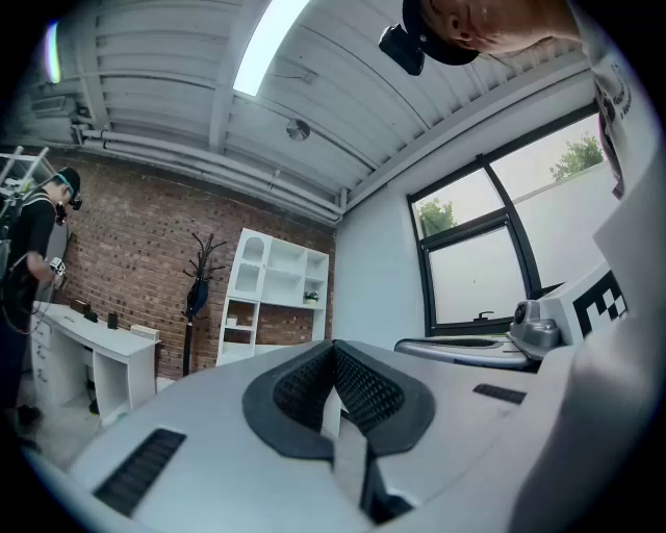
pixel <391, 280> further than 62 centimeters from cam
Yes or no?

Yes.

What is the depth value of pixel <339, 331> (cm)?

189.5 centimeters.

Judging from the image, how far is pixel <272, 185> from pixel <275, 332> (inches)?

67.3 inches.

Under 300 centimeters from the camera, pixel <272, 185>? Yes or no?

Yes.

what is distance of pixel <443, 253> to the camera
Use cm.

138.8 centimeters.

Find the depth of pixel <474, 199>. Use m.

1.179 meters.

